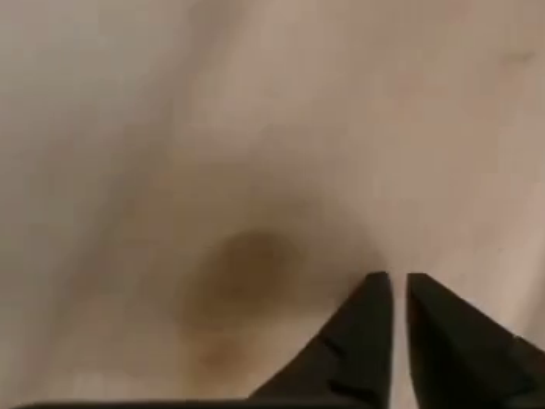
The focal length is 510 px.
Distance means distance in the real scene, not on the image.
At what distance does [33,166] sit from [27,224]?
0.036 feet

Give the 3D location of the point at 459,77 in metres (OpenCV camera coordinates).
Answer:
(0.045, -0.031, 0.117)

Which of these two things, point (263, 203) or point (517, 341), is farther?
point (263, 203)

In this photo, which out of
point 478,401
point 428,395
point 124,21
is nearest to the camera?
point 478,401

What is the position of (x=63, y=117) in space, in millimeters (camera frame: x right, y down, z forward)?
(-39, -17, 104)

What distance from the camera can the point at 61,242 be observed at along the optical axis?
10.5 centimetres

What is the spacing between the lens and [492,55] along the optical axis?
0.388 ft

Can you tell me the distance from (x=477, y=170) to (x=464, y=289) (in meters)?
0.029

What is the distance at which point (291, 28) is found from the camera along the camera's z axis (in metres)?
0.111

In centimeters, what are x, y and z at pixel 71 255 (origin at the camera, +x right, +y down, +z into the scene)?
(-3.8, 1.0, 10.5)

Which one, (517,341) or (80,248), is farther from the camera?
(80,248)

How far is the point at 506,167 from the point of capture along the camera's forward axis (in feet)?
0.392

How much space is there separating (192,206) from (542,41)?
3.76 inches

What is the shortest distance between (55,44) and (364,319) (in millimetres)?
78

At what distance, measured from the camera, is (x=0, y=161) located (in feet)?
0.338

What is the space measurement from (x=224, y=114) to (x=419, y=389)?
0.221 ft

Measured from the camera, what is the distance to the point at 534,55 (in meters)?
0.120

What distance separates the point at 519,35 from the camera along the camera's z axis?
11.9cm

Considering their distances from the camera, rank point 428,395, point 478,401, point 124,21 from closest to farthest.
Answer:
point 478,401 → point 428,395 → point 124,21

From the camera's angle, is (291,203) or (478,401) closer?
(478,401)

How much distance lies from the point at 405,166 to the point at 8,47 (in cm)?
8.3

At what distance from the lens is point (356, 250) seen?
0.375 ft

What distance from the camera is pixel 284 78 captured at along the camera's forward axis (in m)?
0.111
